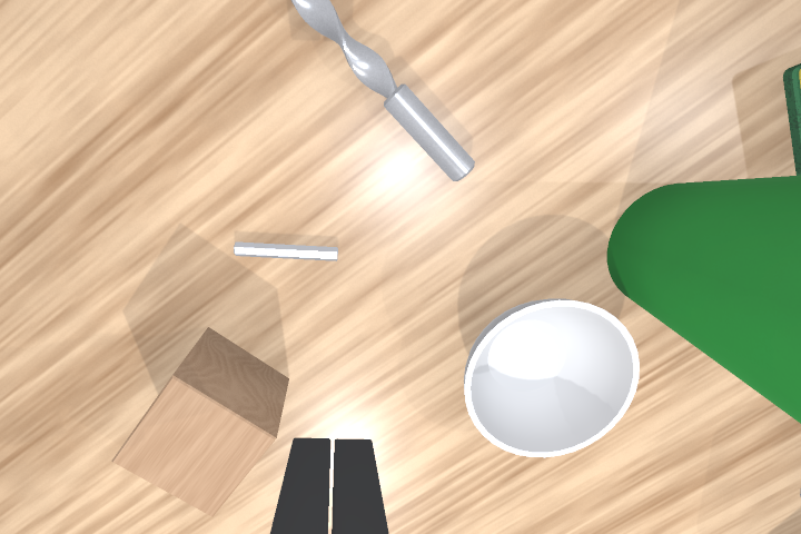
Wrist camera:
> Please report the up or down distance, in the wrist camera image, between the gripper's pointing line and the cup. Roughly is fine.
That's 0.04 m up, gripper frame.
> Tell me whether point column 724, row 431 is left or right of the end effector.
My answer: right.
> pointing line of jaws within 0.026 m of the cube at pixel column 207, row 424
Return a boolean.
false
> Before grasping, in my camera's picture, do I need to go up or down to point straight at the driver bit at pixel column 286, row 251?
Head up to aim at the driver bit at pixel column 286, row 251.
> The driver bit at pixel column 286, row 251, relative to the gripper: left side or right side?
Left, as far as I can tell.
